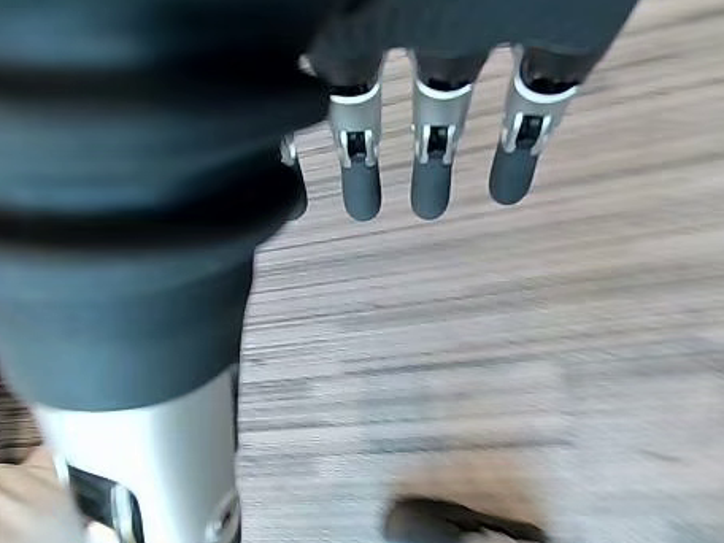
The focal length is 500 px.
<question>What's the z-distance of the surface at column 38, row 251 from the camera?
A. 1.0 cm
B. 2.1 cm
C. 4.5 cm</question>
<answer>C</answer>
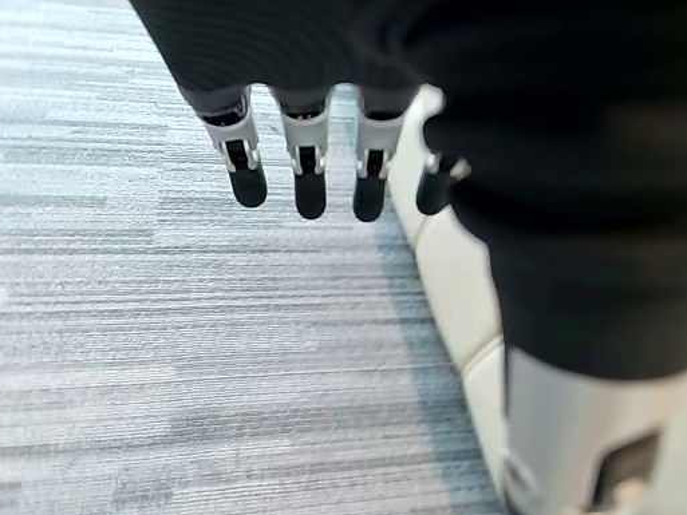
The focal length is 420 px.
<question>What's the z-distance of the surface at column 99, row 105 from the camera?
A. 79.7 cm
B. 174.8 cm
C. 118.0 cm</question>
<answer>A</answer>
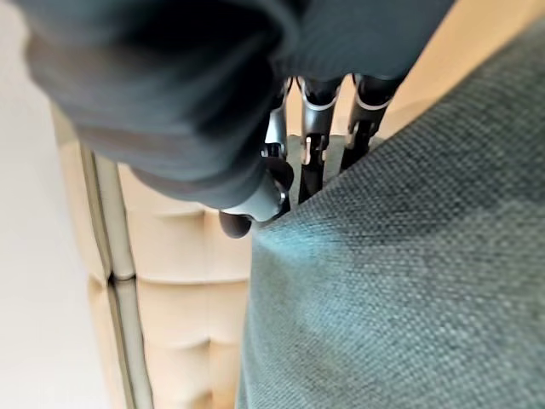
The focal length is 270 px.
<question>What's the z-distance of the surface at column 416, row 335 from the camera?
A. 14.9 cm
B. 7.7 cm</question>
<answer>B</answer>
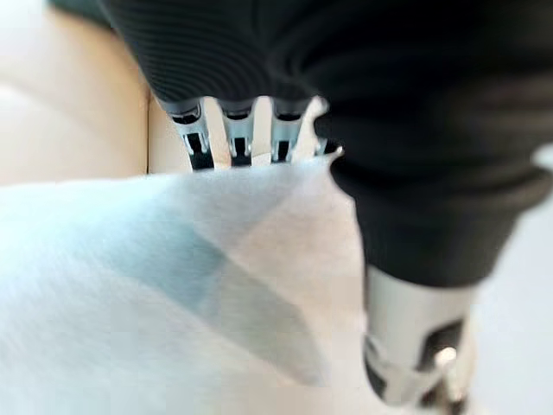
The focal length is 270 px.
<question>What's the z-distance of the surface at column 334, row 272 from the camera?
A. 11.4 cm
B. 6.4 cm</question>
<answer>A</answer>
